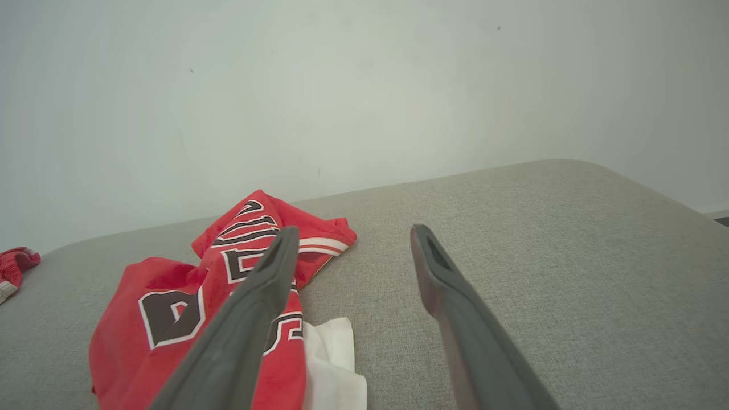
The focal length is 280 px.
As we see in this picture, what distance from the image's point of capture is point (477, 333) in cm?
6.8

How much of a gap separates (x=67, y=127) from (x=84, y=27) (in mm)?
219

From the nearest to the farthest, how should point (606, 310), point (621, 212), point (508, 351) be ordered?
point (508, 351) < point (606, 310) < point (621, 212)

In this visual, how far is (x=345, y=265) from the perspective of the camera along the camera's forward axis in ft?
0.93

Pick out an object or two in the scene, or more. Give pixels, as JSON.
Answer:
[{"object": "jersey", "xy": [188, 296]}]

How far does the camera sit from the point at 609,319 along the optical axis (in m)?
0.19

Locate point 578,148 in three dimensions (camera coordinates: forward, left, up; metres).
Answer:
(0.564, -0.435, 0.163)

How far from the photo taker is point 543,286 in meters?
0.22

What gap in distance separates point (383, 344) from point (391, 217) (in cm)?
17.8

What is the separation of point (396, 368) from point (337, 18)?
548mm

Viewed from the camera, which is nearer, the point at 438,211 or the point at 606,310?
the point at 606,310

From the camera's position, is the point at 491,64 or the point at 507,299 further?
the point at 491,64

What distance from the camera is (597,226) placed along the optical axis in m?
0.28

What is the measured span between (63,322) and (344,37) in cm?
57.0

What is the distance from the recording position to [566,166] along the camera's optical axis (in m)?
0.43

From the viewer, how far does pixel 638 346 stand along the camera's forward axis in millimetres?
172

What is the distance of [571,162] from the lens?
44.7cm

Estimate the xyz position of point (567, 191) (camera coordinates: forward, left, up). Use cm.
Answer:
(34.8, -25.3, 4.6)
